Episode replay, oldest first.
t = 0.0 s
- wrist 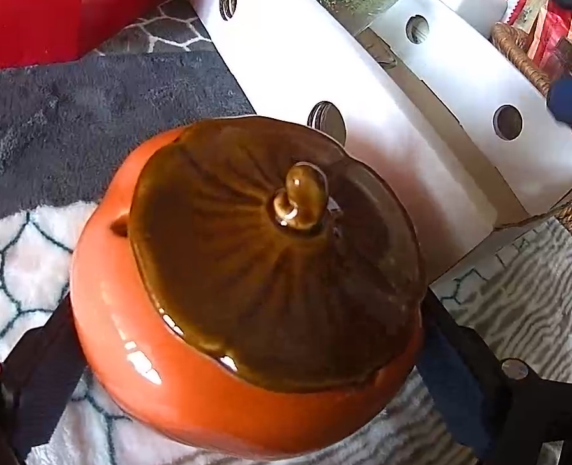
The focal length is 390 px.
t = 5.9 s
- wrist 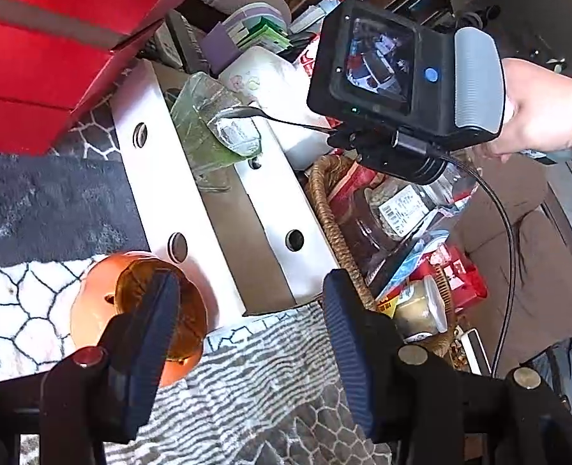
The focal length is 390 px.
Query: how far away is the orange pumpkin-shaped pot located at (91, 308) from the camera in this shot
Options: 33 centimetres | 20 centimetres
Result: 20 centimetres
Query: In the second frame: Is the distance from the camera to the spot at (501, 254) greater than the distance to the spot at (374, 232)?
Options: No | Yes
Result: Yes
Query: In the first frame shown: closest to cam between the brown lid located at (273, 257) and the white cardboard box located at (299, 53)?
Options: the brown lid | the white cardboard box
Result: the brown lid
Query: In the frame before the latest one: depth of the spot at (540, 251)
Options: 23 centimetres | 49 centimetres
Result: 23 centimetres
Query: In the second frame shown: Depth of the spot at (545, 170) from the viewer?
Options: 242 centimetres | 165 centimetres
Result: 165 centimetres
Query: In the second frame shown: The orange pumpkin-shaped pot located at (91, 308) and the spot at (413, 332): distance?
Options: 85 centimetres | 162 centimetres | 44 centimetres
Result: 44 centimetres
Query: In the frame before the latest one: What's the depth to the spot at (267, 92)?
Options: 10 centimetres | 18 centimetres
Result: 18 centimetres
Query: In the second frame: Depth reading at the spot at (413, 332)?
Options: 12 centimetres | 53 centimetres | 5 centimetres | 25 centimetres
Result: 53 centimetres
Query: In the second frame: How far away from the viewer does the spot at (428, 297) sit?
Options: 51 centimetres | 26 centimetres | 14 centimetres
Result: 51 centimetres
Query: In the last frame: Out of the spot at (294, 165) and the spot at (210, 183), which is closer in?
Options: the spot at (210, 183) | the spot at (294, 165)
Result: the spot at (210, 183)
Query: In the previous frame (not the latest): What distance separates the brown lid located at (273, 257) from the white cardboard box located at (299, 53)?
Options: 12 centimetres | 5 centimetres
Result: 12 centimetres
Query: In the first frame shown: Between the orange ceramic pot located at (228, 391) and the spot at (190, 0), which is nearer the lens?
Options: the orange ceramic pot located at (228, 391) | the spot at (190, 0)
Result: the orange ceramic pot located at (228, 391)
